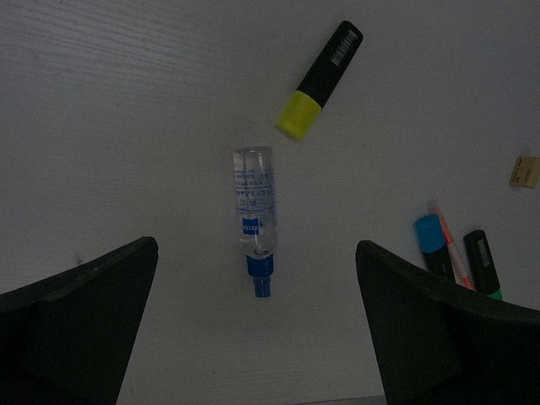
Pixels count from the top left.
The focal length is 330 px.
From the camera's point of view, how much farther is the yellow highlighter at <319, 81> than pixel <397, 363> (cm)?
16.6
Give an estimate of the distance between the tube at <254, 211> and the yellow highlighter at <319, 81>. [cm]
11.9
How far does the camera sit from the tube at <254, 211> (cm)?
25.8
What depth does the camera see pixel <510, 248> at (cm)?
38.2
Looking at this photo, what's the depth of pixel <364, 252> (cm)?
13.6
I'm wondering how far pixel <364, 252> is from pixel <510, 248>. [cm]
34.8
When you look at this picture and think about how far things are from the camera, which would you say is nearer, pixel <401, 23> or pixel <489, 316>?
pixel <489, 316>
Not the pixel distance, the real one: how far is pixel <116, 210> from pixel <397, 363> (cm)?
22.4
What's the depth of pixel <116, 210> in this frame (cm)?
25.5
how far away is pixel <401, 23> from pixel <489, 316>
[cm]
30.7
